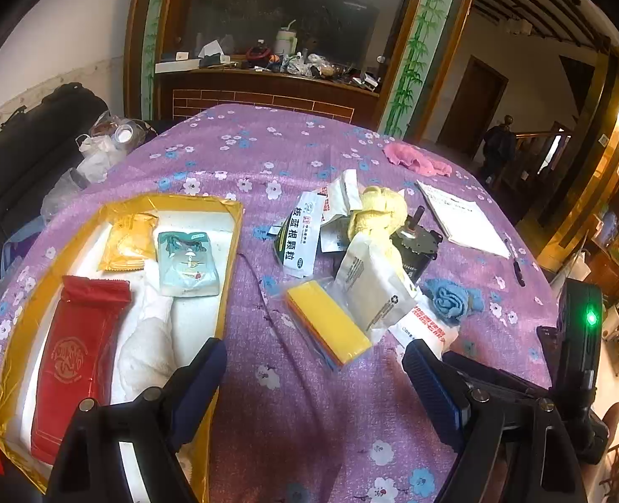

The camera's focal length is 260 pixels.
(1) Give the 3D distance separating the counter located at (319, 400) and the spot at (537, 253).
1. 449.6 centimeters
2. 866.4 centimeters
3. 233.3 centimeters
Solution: 3. 233.3 centimeters
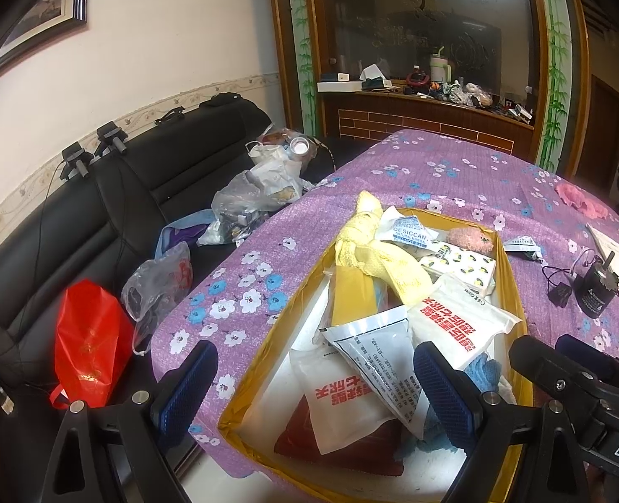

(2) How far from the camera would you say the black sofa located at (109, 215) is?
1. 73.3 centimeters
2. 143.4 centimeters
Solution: 1. 73.3 centimeters
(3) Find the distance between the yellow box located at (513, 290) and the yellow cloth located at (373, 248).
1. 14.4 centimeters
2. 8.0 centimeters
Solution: 1. 14.4 centimeters
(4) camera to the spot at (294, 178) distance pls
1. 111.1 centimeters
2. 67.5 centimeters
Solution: 1. 111.1 centimeters
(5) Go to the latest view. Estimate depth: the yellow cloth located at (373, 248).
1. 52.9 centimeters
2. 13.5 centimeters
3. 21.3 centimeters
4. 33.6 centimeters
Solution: 3. 21.3 centimeters
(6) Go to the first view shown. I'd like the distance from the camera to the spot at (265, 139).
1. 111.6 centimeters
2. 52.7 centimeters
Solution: 2. 52.7 centimeters
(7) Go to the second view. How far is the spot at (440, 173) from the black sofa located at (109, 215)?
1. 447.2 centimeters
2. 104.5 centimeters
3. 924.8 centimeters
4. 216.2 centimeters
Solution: 2. 104.5 centimeters
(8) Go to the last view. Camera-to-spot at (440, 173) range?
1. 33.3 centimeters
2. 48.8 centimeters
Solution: 2. 48.8 centimeters
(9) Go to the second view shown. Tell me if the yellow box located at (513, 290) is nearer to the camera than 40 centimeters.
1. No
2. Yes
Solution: 2. Yes
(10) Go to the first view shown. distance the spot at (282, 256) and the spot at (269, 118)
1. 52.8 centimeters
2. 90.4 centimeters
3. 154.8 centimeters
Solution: 1. 52.8 centimeters
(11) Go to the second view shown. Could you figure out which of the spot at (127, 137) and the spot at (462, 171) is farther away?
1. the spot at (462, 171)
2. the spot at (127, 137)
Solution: 2. the spot at (127, 137)
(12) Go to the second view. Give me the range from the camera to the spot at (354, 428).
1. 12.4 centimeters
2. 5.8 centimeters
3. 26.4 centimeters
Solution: 1. 12.4 centimeters
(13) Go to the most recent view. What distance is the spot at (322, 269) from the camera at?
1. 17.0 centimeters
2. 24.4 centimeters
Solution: 2. 24.4 centimeters
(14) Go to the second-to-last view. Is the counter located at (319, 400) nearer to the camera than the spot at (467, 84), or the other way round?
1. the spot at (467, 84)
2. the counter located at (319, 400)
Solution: 2. the counter located at (319, 400)
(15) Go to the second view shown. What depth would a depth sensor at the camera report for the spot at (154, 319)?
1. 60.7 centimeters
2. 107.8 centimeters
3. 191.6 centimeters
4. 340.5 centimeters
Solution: 1. 60.7 centimeters
